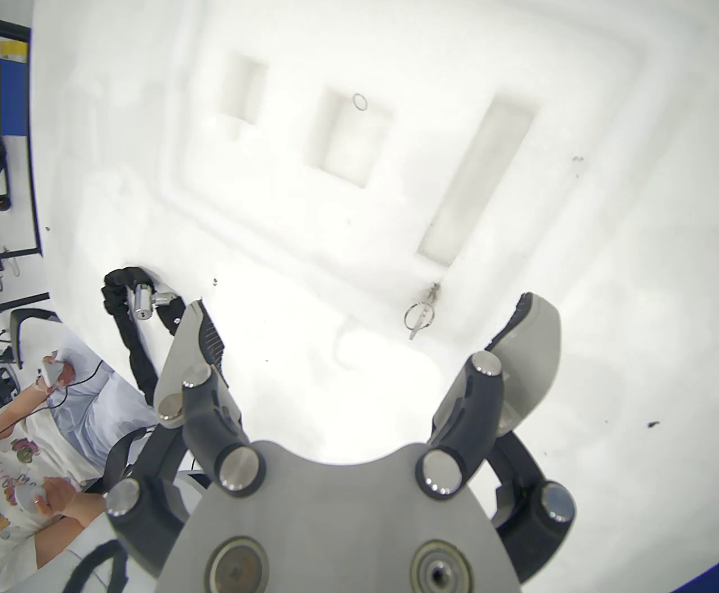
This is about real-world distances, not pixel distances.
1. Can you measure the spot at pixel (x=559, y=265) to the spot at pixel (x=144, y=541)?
roughly 22.0 centimeters
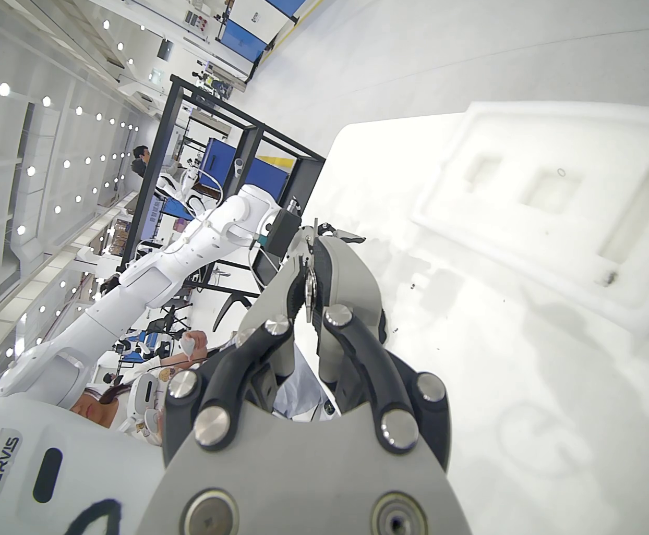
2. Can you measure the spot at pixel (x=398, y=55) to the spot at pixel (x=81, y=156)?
roughly 618.8 centimeters
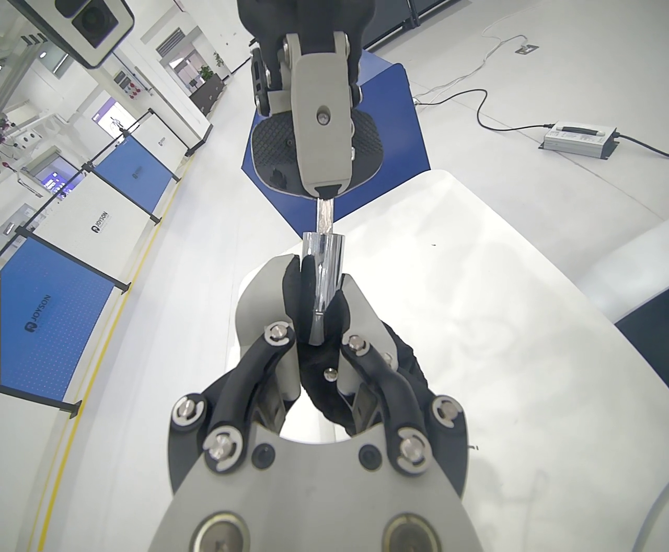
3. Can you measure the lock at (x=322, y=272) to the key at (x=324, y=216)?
roughly 2.8 centimeters
